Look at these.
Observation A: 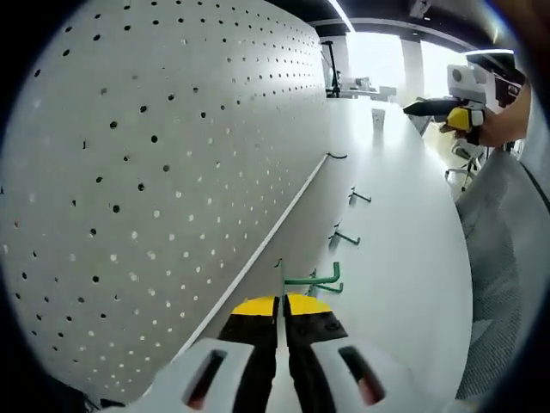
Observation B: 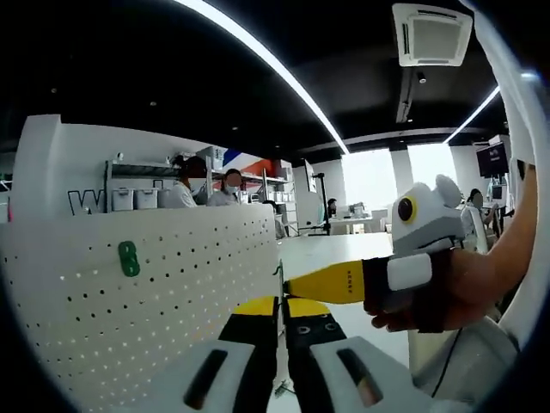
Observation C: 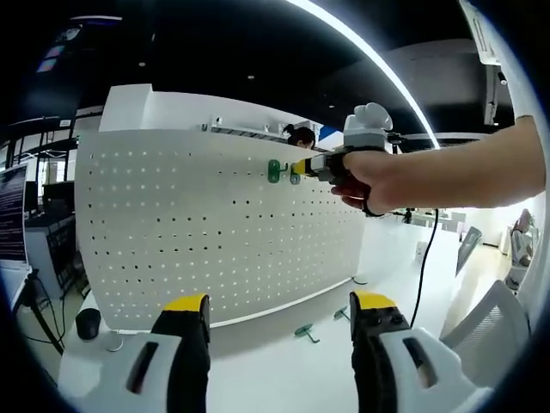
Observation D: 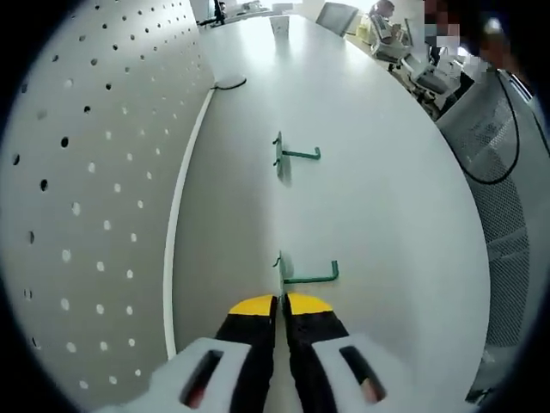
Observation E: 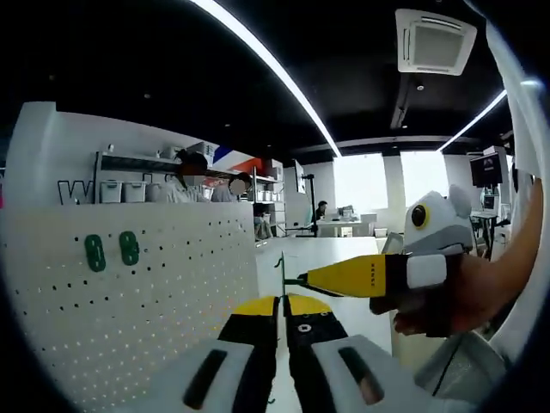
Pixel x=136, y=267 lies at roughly 18 cm from the camera.
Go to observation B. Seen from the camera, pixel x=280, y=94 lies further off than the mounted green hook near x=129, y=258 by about 242 cm.
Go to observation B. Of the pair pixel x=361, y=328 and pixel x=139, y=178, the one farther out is pixel x=139, y=178.
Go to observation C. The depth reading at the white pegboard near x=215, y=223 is 29 cm.
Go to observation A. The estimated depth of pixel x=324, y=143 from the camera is 46 cm.
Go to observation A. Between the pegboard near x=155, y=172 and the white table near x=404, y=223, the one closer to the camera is the pegboard.
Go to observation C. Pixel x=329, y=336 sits 29 cm from the camera.
